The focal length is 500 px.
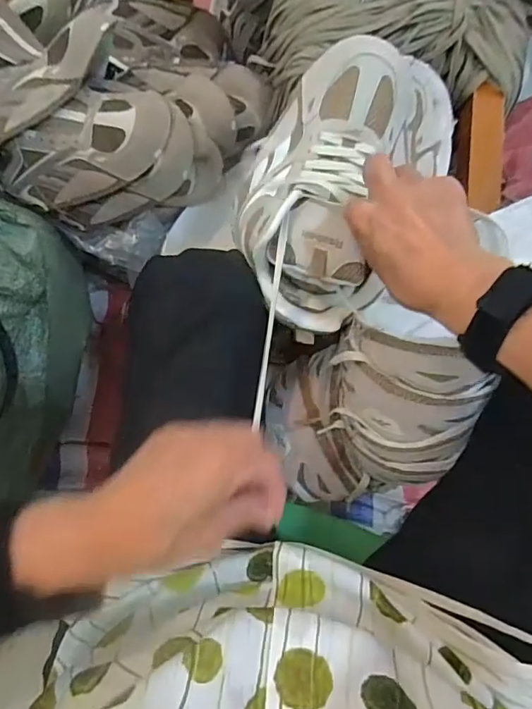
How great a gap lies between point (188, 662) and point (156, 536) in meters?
0.067

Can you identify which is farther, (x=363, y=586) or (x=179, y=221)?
(x=179, y=221)

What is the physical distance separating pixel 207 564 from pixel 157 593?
0.126ft

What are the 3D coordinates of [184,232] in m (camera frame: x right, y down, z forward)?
(-0.108, -0.162, 0.665)

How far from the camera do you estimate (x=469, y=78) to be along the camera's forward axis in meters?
0.526

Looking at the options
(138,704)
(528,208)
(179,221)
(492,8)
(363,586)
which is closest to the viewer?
(138,704)

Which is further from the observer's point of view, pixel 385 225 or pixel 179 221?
pixel 179 221

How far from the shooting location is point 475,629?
0.351 m

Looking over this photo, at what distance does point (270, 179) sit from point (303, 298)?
0.336 ft

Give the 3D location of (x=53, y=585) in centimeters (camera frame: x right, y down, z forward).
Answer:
(-9.9, 10.8, 23.5)

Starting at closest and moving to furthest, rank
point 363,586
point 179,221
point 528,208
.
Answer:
1. point 363,586
2. point 528,208
3. point 179,221

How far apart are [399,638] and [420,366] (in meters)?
0.192

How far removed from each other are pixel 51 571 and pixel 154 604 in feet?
0.424

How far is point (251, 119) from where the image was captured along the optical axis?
0.610m

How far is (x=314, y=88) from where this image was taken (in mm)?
414

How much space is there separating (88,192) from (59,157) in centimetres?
4.6

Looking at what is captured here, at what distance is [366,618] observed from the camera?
1.105 ft

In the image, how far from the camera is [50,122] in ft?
1.810

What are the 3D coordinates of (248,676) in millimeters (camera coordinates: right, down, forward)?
(-10, 175, 274)

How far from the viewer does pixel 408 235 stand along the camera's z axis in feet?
1.014

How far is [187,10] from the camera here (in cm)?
70.4

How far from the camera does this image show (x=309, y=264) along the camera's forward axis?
39.7 centimetres

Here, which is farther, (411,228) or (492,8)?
(492,8)
